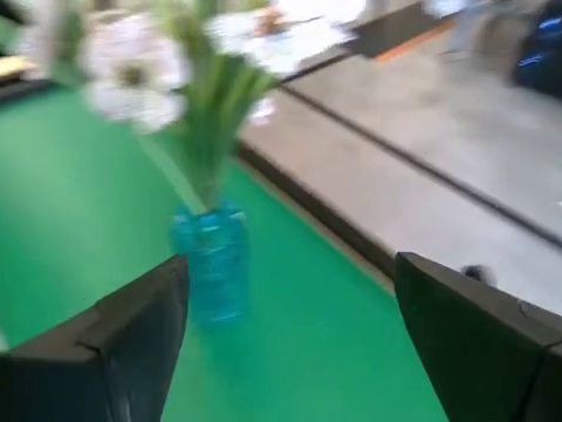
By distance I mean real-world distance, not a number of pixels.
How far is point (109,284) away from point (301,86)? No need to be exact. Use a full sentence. In the real scene, point (109,284) and point (301,86) are separated by 2.2 m, point to point.
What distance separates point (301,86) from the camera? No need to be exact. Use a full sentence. Seen from the camera, point (301,86) lies at a depth of 2.4 m.
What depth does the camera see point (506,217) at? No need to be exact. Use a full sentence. Relative to the camera, point (506,217) sits at a depth of 1.7 m.
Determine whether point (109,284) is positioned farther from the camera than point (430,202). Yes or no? no
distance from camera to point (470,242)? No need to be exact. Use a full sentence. Along the camera's viewing axis, point (470,242) is 1.6 m out.
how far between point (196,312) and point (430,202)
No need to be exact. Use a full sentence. Measured in 3D, the distance from point (196,312) to point (430,202) is 1.6 m.
